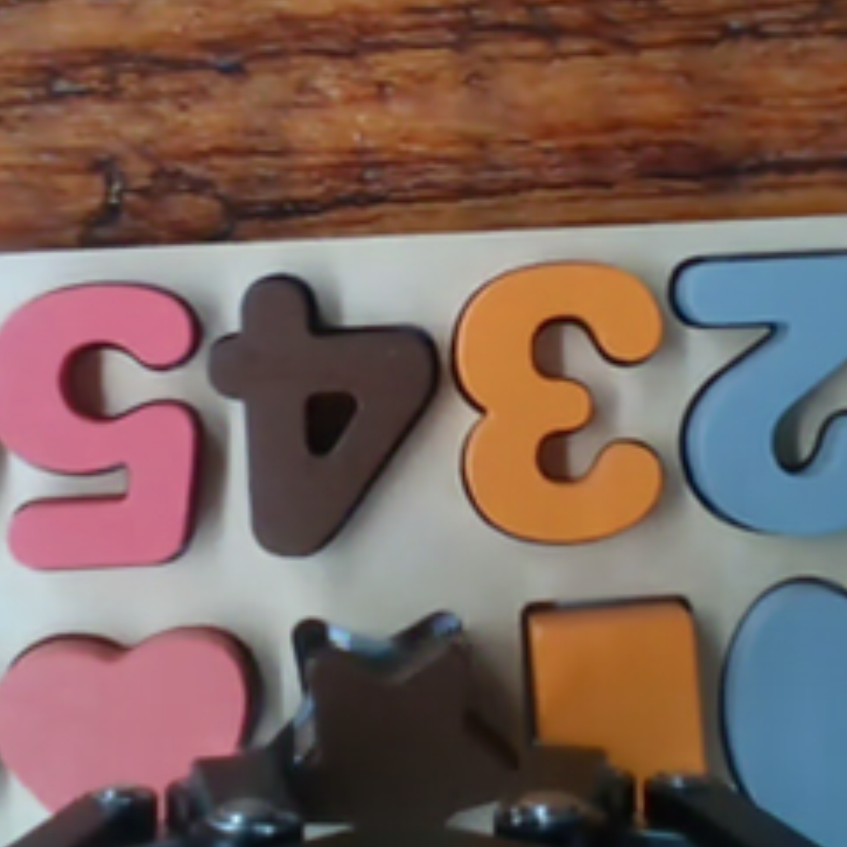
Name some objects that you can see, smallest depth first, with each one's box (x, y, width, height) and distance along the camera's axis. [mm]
1. orange number three: [455, 262, 210, 280], 248 mm
2. orange square block: [525, 598, 182, 186], 249 mm

